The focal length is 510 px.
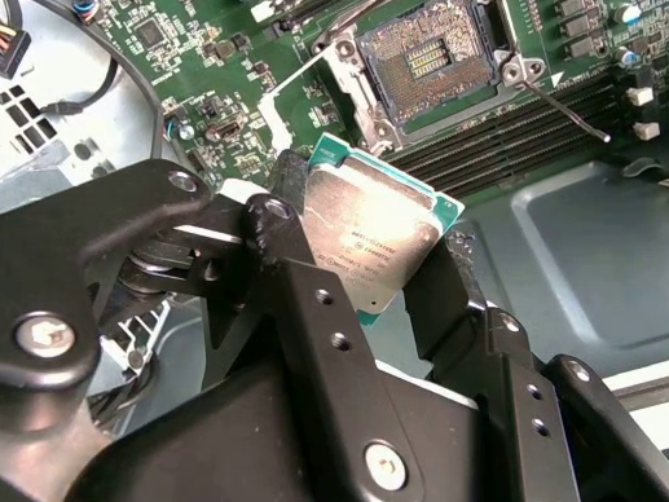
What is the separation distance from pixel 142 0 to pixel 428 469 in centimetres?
25.5

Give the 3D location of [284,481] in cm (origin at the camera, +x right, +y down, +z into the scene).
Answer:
(-0.6, 2.9, 6.4)

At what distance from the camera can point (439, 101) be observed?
0.267m

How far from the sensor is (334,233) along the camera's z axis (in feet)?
0.477

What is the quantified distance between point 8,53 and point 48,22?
49 millimetres

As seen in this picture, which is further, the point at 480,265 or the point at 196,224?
the point at 480,265

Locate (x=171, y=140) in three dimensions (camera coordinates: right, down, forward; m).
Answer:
(-0.091, -0.062, 0.283)

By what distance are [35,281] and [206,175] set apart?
0.778ft

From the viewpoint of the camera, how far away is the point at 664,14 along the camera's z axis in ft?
0.794

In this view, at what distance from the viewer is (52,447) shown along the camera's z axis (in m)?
0.061

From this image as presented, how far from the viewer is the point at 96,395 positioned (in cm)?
28.8

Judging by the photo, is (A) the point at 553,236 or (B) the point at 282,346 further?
(A) the point at 553,236

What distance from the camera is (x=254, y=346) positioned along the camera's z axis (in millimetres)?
97

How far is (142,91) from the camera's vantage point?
0.266 meters

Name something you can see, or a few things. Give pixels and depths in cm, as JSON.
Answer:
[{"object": "motherboard", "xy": [177, 1], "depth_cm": 24.7}, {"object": "cpu", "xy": [377, 229], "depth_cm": 14.5}]

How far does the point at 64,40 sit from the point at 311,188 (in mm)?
211

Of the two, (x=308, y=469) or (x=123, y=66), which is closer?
(x=308, y=469)

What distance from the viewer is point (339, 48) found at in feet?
0.821
